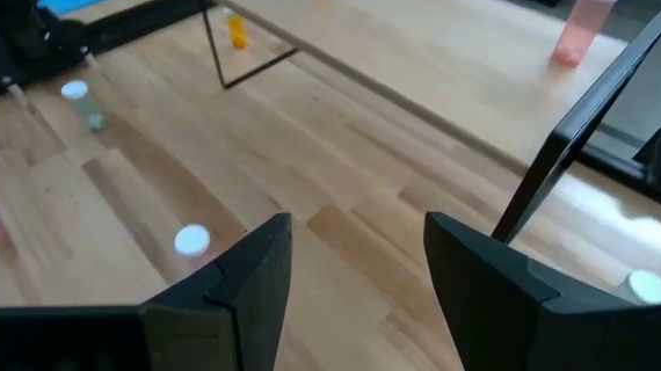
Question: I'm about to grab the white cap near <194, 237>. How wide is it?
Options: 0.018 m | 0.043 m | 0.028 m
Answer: 0.028 m

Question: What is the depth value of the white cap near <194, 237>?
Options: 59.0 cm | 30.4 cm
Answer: 30.4 cm

